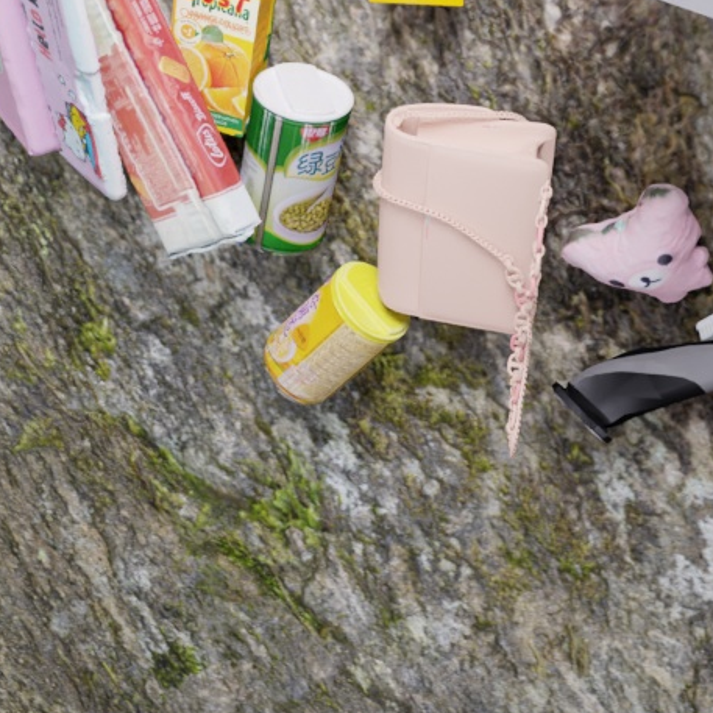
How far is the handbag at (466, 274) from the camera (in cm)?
92.4
